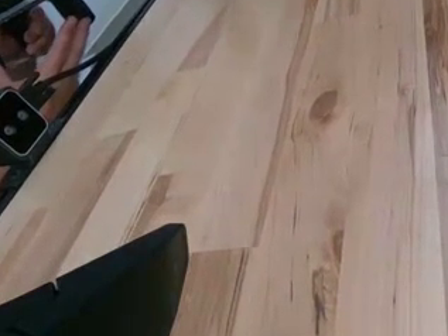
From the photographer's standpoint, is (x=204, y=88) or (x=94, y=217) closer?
(x=94, y=217)

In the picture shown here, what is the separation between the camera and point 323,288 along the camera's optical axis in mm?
197

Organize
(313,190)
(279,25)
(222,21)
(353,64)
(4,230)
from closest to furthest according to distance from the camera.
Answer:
(313,190) → (353,64) → (4,230) → (279,25) → (222,21)

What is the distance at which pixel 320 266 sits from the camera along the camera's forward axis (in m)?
0.20

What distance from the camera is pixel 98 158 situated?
37.0 cm

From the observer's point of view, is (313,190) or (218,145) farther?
(218,145)

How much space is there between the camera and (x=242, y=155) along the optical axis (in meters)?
0.29

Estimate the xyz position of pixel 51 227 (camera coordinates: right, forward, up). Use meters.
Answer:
(-0.112, 0.333, -0.040)

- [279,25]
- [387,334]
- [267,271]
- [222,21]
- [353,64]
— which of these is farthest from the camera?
[222,21]

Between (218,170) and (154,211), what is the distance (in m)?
0.04

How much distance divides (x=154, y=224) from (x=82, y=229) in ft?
0.19

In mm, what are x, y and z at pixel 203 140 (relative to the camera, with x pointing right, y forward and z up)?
(-13, 321, 19)

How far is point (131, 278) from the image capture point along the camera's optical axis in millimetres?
85

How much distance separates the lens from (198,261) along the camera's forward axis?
244mm

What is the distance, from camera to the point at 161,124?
1.182 ft

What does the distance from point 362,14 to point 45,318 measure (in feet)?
1.08

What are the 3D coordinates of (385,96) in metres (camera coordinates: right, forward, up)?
(0.096, 0.262, 0.043)

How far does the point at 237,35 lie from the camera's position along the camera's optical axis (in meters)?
0.41

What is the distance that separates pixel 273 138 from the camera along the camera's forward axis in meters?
0.28

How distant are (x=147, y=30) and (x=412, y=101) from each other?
0.35m

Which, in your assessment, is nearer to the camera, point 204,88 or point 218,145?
point 218,145

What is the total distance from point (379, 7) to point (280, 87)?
0.10 metres

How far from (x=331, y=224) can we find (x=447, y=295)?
0.07m
